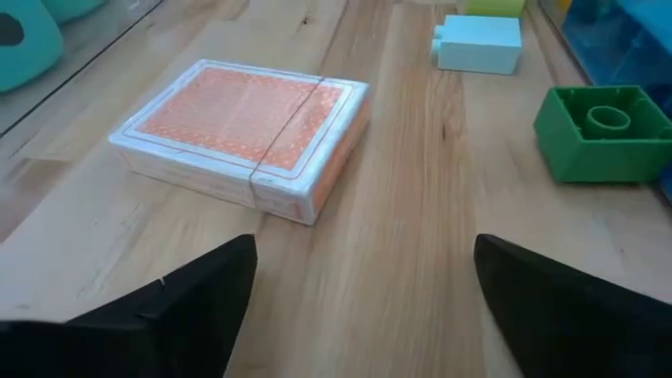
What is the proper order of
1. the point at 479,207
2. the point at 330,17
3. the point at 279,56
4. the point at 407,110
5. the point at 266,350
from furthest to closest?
the point at 330,17 > the point at 279,56 > the point at 407,110 > the point at 479,207 > the point at 266,350

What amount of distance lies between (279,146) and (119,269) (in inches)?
2.64

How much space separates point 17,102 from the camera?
179 mm

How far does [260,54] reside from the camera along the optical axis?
186 millimetres

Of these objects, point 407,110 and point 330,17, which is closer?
point 407,110

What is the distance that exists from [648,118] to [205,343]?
148 mm

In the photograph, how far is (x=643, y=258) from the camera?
98 mm

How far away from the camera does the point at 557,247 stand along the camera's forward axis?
10.2 cm

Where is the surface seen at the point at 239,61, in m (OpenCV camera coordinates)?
(-0.053, -0.071, 0.183)

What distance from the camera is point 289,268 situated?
107mm

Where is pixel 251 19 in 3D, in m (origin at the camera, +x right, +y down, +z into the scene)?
(-0.055, -0.109, 0.213)

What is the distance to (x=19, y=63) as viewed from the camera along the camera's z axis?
7.39 inches

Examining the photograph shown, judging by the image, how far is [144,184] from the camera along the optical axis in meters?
0.134

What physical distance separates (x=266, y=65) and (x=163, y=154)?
85mm

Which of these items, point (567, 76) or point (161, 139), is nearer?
point (161, 139)

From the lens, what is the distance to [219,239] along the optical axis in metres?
0.115

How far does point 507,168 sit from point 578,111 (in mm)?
34
